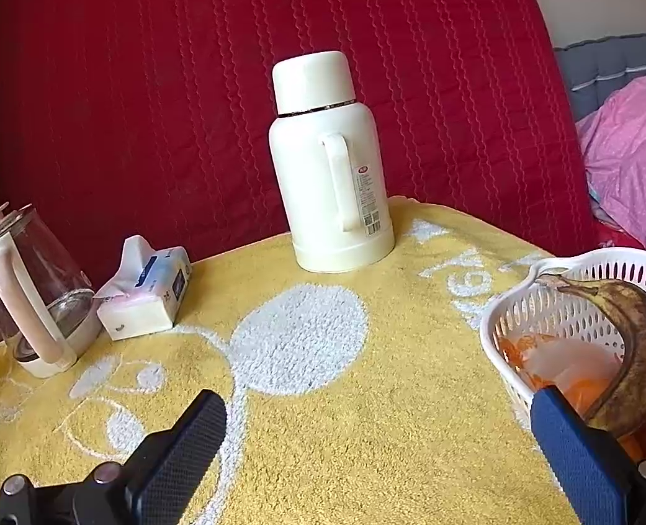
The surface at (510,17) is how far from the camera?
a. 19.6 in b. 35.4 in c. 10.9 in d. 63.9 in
b. 35.4 in
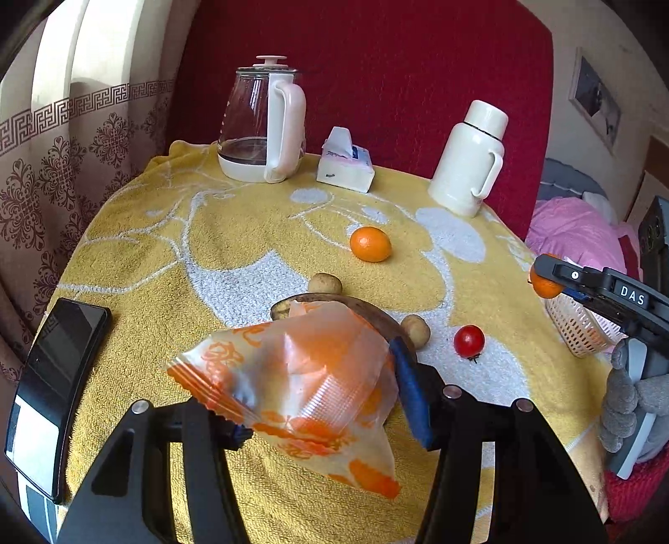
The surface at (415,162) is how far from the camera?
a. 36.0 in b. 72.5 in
a. 36.0 in
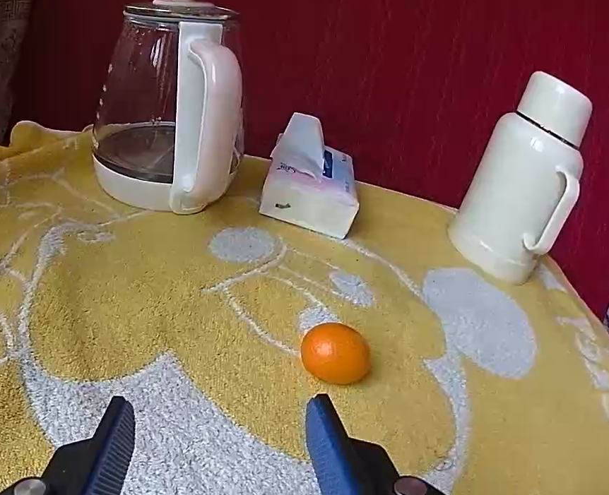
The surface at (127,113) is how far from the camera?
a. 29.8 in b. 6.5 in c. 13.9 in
c. 13.9 in
